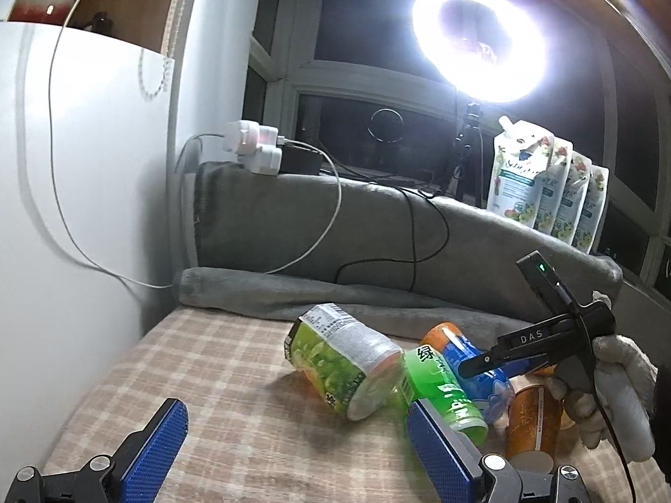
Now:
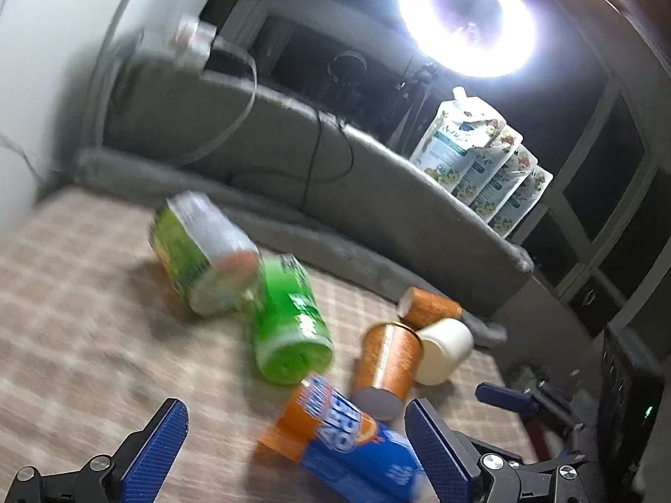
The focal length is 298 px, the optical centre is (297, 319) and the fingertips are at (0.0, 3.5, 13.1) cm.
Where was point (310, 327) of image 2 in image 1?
[464, 413]
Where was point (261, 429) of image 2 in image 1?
out of view
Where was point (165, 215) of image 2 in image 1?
[300, 330]
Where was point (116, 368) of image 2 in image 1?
[286, 488]
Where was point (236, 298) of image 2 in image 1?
[384, 396]
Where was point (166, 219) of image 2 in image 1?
[303, 335]
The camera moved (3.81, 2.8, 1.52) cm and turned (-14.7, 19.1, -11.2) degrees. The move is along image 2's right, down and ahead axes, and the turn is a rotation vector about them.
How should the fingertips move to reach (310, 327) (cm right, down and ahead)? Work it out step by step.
Same point in image 1: (464, 413)
Lens distortion: too large to triangulate
Depth ≈ 23.4 cm
Right of the camera = (x - centre x) * depth / focal length = (310 - 297) * 23.4 / 298 = 1.0 cm
Down from the camera = (y - centre y) * depth / focal length = (327 - 319) * 23.4 / 298 = 0.6 cm
From the fingertips = (right, down, depth) - fingertips = (1.0, 0.6, 23.4) - (0.0, 3.5, 13.1) = (1.0, -2.9, 10.3) cm
If I closed now, would that point be between the fingertips? no
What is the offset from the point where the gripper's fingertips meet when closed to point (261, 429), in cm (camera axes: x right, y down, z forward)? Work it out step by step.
Same point in image 1: out of view, so can't triangulate
Depth ≈ 21.8 cm
Right of the camera ≈ -2.8 cm
Down from the camera ≈ 8.4 cm
From the fingertips = (right, down, depth) - fingertips = (-2.8, 8.4, 21.8) - (0.0, 3.5, 13.1) = (-2.8, 4.9, 8.7) cm
If I closed now, would that point be between the fingertips? no
